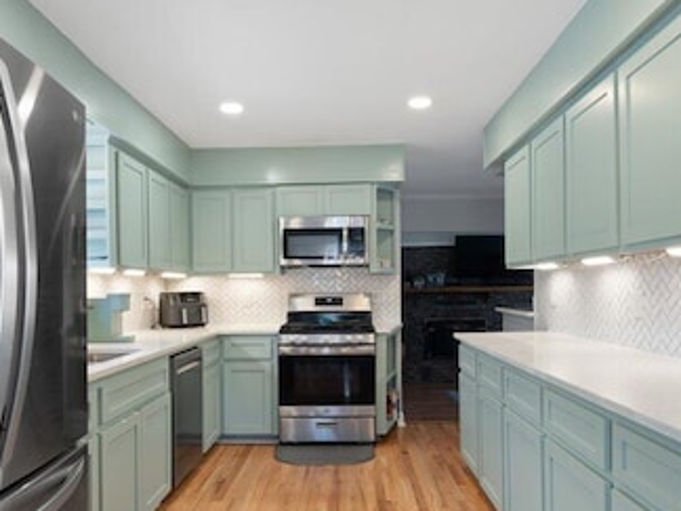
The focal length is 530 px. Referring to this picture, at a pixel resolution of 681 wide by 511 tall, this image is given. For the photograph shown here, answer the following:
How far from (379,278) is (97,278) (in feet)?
7.94

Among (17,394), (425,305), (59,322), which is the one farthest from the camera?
(425,305)

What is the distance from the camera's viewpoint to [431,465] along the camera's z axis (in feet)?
11.7

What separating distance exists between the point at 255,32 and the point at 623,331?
2.33 meters

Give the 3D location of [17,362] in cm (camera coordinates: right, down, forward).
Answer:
(-61, 21, 97)

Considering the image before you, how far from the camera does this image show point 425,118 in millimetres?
3913

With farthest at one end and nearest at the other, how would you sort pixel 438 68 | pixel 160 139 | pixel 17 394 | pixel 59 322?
pixel 160 139
pixel 438 68
pixel 59 322
pixel 17 394

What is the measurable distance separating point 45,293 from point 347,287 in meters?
3.74

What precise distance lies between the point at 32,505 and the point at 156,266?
9.22 feet

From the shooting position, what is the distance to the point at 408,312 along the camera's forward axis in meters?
7.75

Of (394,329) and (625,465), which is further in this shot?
(394,329)

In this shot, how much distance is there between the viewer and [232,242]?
15.0ft

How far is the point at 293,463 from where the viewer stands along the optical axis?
3.65 metres

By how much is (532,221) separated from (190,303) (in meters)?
2.71

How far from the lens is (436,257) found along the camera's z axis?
7836 millimetres

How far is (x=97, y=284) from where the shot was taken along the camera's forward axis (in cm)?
337

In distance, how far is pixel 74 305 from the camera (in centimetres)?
136

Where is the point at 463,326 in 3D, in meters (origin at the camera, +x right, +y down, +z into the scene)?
(1.77, 1.06, 7.58)

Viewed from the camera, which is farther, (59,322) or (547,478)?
(547,478)

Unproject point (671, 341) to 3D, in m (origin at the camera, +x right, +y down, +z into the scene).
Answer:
(1.41, 0.38, 2.26)

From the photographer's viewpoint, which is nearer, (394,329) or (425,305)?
(394,329)

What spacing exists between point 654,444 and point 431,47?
83.4 inches

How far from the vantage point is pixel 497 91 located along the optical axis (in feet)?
11.0
